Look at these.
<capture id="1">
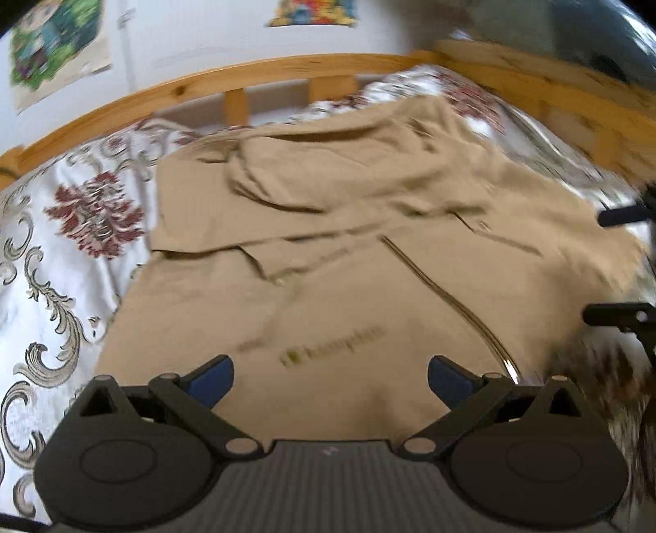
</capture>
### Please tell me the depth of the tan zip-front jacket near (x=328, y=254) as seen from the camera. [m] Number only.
0.318

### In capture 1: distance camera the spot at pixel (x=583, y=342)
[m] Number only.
0.189

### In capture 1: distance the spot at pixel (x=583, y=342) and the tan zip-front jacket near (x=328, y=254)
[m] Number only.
0.265

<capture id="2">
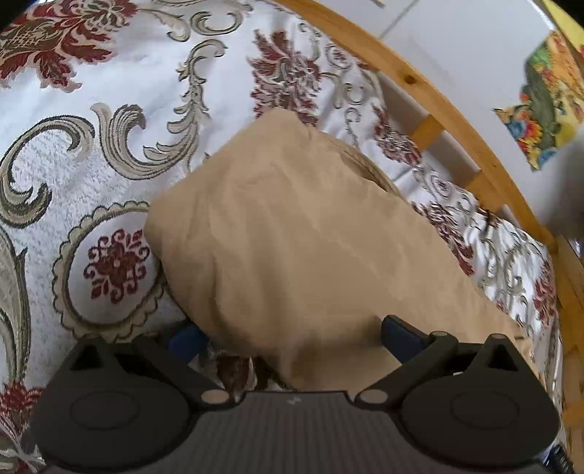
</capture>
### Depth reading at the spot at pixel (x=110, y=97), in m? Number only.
0.126

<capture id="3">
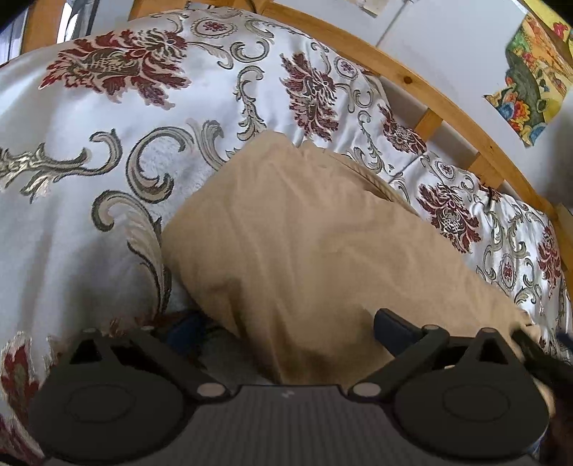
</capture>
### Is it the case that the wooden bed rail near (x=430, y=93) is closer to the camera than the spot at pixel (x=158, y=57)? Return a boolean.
False

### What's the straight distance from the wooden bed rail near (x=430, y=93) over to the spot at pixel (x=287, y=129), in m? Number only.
0.462

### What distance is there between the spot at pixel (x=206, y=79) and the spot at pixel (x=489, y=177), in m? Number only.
0.733

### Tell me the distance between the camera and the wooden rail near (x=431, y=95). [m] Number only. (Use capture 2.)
0.448

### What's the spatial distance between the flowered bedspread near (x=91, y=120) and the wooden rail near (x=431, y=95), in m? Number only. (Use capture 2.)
0.586

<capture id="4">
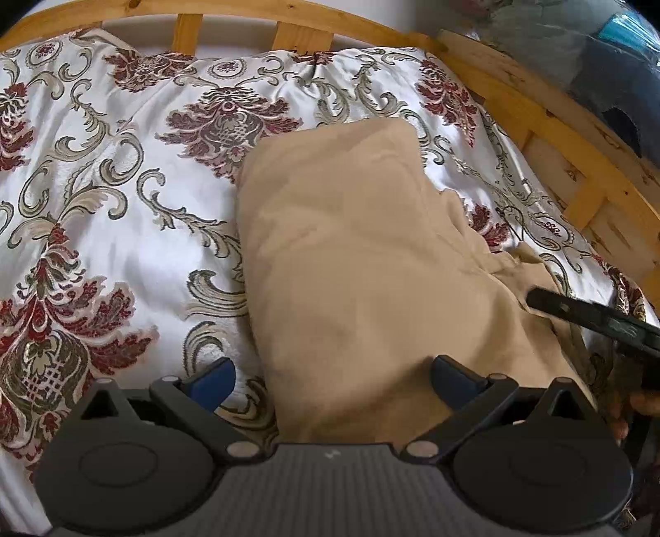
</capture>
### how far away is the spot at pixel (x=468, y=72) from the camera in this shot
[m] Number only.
0.505

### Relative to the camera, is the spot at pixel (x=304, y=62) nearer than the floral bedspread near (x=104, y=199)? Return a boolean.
False

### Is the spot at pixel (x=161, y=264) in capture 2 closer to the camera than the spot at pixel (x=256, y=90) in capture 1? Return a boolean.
True

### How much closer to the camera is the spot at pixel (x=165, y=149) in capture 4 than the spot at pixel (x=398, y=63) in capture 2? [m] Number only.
0.158

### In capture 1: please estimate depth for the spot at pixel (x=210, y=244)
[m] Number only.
0.321

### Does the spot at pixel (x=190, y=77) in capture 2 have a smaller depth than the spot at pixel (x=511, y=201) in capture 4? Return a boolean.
True

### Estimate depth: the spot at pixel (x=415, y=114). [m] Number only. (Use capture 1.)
0.485

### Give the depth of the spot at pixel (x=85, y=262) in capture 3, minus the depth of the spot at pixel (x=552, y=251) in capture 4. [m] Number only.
-0.197

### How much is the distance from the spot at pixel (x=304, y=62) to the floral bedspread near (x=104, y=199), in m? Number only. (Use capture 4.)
0.427

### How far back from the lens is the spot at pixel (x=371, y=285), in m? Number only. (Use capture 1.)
0.275

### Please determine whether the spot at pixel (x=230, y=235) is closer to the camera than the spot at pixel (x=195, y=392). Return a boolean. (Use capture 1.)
False

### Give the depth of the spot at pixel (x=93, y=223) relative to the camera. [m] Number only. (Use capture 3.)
0.115

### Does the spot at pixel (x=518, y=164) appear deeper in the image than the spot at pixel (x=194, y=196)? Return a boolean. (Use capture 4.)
True

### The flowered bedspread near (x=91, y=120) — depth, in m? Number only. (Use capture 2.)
0.115

